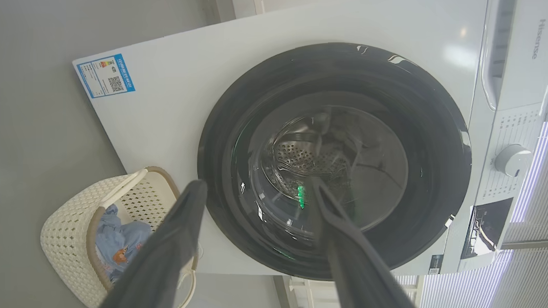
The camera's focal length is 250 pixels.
**How far back from the lens is point (113, 77)? Report lengths in m.**
0.459

**Can you tell how far point (316, 307) is from the camera? Report lengths in m.**
2.128

**Please report the distance between the lens and point (532, 103). Report lengths in m.**
0.407

**From this vantage point, how far off is point (223, 0)? Report lengths in m.**
1.113

**What's the range from the camera to point (190, 283)? Report lengths in m.**
0.561

**how far apart point (113, 77) and point (532, 103)
Report lengths in m.**
0.728

**Say the depth of point (460, 64). Report lengths in m.**
0.388

